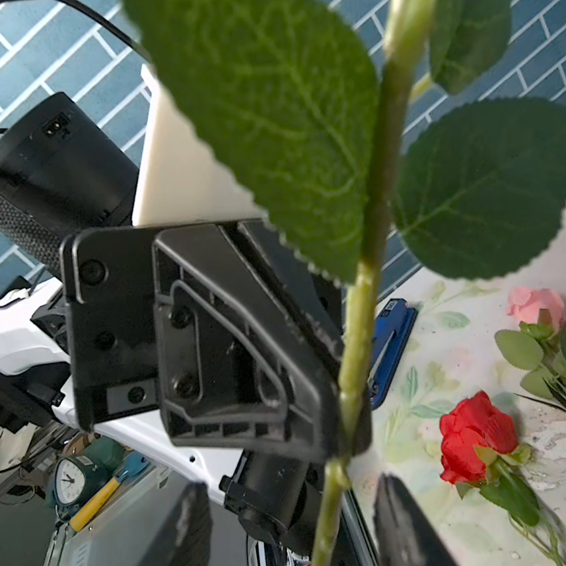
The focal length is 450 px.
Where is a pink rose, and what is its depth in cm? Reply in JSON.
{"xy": [528, 300], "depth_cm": 49.3}
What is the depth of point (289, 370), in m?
0.093
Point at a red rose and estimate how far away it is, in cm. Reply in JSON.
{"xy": [475, 426], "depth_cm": 42.6}
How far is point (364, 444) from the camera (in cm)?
9.0
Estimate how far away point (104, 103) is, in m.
0.597
